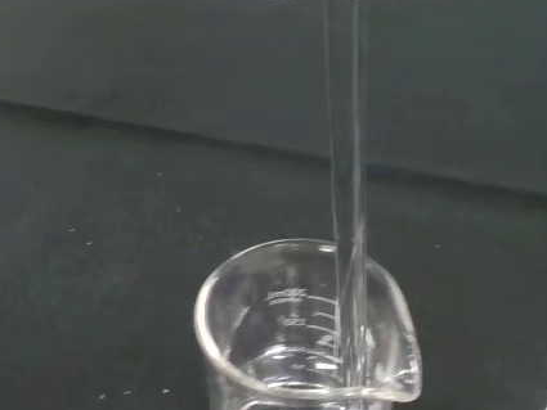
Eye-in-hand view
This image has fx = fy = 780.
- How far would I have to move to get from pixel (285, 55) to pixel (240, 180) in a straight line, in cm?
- 13.5 cm
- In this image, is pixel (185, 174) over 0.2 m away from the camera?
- yes
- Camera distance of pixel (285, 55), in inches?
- 21.5 in
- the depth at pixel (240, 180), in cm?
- 44.9 cm
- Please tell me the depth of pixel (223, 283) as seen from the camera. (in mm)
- 264 mm
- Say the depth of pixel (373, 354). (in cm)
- 27.8 cm
